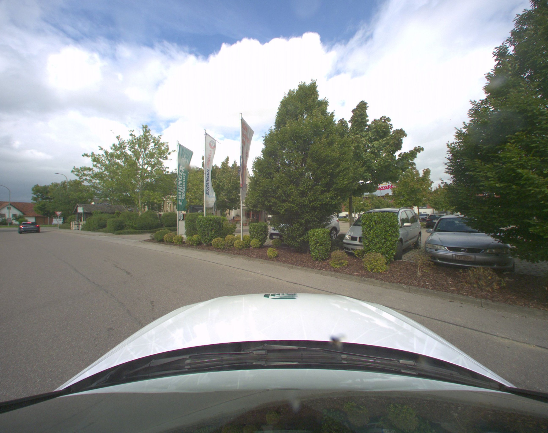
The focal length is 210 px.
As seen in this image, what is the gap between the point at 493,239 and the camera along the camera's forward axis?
13.8 feet

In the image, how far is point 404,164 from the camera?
979 cm

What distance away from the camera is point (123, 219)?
2140 centimetres

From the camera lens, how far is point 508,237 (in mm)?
4211

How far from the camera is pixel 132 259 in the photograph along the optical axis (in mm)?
8173

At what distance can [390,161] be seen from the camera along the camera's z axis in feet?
27.4

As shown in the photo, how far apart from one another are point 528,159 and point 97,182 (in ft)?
153

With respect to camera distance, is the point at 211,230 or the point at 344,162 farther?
the point at 211,230

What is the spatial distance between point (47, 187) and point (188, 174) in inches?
2225

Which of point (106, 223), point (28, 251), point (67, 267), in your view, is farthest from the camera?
point (106, 223)

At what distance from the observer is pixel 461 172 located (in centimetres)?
405

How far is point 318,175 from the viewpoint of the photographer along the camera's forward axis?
651 cm

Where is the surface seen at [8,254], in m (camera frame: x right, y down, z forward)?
(-13.89, 1.97, 10.57)

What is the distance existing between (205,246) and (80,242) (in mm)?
12320

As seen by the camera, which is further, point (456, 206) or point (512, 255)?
point (456, 206)

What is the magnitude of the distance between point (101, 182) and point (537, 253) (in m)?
47.0

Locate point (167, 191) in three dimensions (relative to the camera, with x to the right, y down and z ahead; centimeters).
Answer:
(-1650, -349, 3070)

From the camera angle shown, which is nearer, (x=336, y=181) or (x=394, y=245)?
(x=394, y=245)

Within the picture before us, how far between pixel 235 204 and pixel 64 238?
16561 millimetres

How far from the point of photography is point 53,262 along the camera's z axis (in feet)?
25.9

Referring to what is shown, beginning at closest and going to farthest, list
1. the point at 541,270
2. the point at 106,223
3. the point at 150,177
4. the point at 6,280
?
the point at 541,270, the point at 6,280, the point at 106,223, the point at 150,177

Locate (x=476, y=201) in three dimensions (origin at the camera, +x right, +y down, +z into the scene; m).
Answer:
(4.44, -0.30, 4.58)

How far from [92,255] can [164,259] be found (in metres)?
4.16
